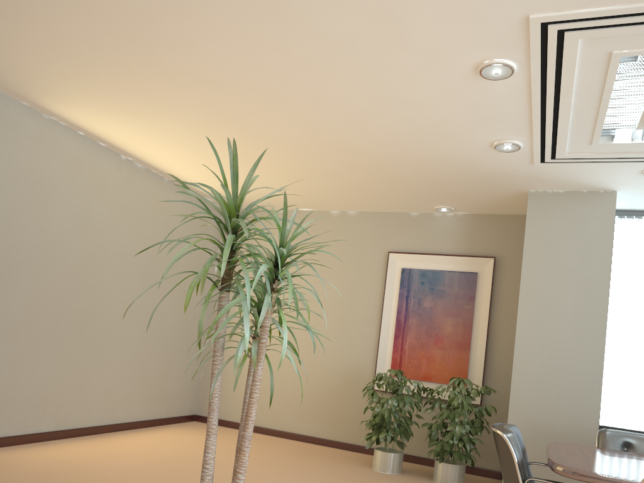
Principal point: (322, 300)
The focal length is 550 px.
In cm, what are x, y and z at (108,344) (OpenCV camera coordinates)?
(-235, 48, 609)

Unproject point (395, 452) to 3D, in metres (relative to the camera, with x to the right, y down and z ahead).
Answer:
(0.80, 1.64, 5.99)

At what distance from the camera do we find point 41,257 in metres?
5.20

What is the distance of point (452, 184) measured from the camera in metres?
5.69

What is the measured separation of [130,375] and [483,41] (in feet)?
16.9

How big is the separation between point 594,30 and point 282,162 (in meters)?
3.30

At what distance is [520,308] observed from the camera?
5476 millimetres

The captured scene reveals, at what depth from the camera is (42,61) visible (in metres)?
4.03

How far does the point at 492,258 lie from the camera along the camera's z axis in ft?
21.3

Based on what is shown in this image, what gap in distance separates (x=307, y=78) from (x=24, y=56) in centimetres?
206

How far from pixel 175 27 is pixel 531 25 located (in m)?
2.05

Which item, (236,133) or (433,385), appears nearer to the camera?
(236,133)

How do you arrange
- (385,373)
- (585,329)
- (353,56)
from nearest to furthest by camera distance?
(353,56) → (585,329) → (385,373)

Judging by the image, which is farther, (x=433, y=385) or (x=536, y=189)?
(x=433, y=385)

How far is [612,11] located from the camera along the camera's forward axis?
2.72 meters

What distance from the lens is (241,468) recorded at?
2230 millimetres

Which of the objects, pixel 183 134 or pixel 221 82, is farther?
pixel 183 134

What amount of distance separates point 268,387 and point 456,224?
3.19 meters

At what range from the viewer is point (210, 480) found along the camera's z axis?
2.29 metres

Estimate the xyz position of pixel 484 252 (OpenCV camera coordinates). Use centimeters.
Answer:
(193, -57, 658)

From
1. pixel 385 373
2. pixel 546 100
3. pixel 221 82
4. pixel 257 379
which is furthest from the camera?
pixel 385 373

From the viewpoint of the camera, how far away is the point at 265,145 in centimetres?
521

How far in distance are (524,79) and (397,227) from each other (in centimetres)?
358
